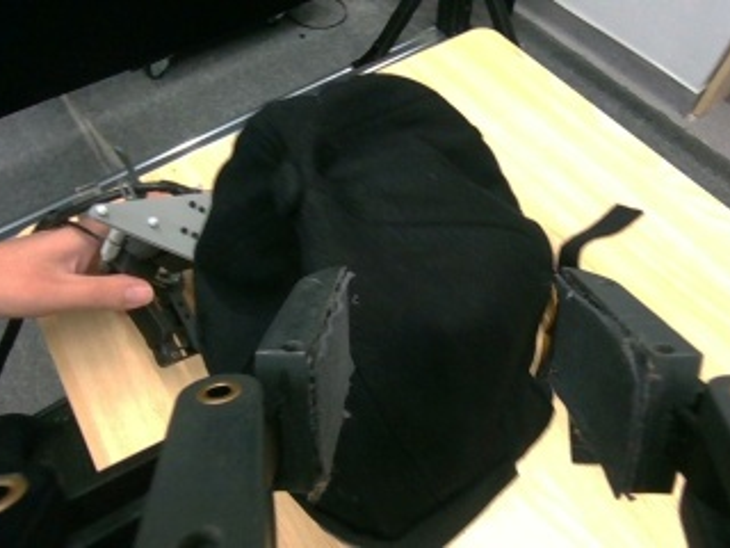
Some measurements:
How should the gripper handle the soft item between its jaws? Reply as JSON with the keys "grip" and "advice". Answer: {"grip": "gentle", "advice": "Pinch a fold of the fabric, lift slowly and avoid crushing its shape."}
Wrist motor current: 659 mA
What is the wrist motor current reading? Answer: The wrist motor current is 659 mA.
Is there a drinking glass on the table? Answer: No, there is no drinking glass on the table.
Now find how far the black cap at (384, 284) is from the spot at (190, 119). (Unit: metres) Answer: 1.45 metres
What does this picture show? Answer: A black cap lies on a light wooden table between two dark gripper jaws, with a person's hand on the left holding a metal and black device.
